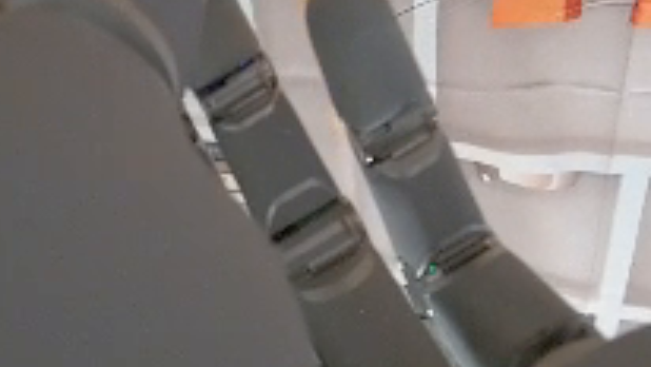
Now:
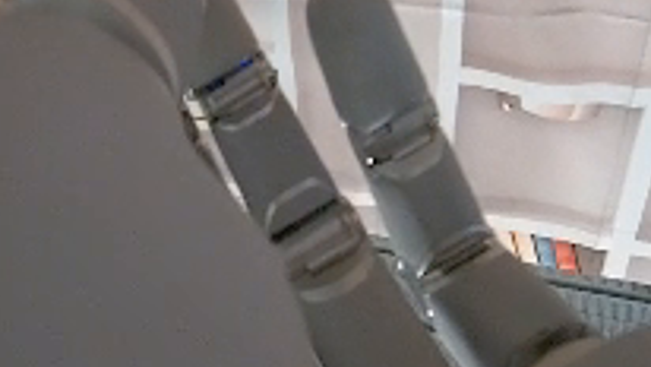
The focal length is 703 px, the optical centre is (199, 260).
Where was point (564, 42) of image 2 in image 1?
[537, 114]
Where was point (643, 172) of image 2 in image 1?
[625, 237]
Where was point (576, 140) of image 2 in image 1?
[557, 208]
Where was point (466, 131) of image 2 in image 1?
hidden
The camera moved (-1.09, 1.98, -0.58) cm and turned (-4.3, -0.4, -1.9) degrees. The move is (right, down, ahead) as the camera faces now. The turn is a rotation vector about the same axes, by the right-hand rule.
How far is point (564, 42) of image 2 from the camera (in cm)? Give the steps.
Match in image 1: (537, 114)
Lens distortion: small, but non-square pixels can throw off triangulation
Estimated depth ≈ 58.0 cm
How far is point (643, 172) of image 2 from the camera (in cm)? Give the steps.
Match in image 1: (625, 237)
Lens distortion: small, but non-square pixels can throw off triangulation
Estimated depth ≈ 62.4 cm
